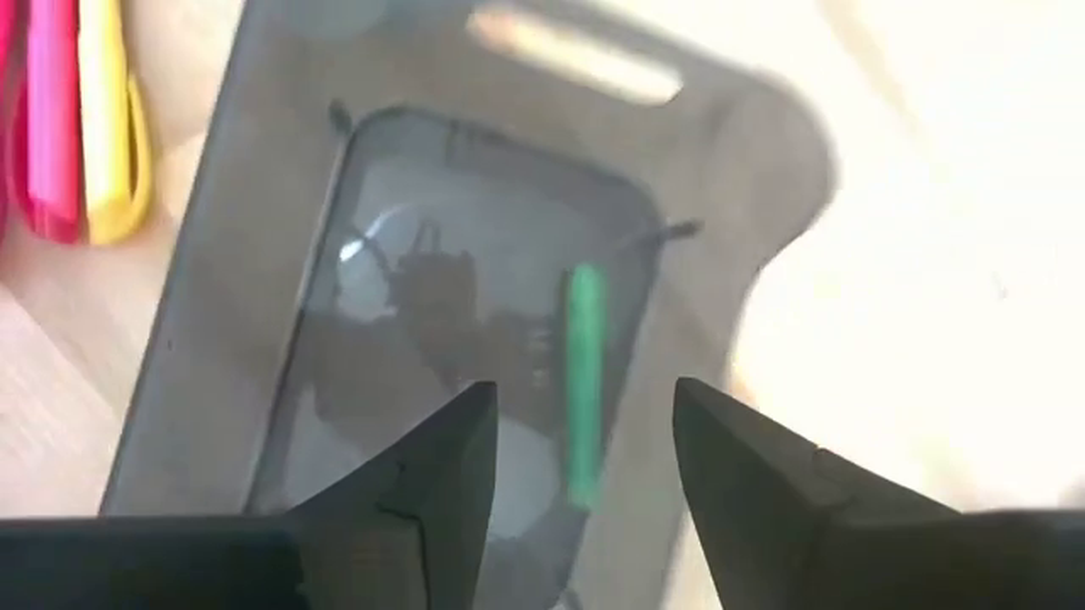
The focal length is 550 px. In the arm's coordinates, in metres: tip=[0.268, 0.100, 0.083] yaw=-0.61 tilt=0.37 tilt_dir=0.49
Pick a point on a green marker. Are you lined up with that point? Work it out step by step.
Green marker: pixel (585, 382)
Spot straight below the gripper: (521, 349)
Gap right in the image ≈ 0.025 m
Gap up in the image ≈ -0.013 m
Image right, in the arm's axes = (cos(yaw), sin(yaw)) = (cos(-0.61), sin(-0.61)) = (0.820, -0.573)
Image up, in the arm's axes = (-sin(yaw), cos(yaw)) = (0.573, 0.820)
Move = gap right × image right + gap up × image up = 0.025 × (0.820, -0.573) + (-0.013) × (0.573, 0.820) = (0.013, -0.025) m
Goal = tip + move = (0.268, 0.100) + (0.013, -0.025) = (0.281, 0.075) m
Length of the move = √(0.013² + (-0.025)²) = 0.028 m
Lined up (within 0.02 m)? 0.028 ≥ 0.02, so no
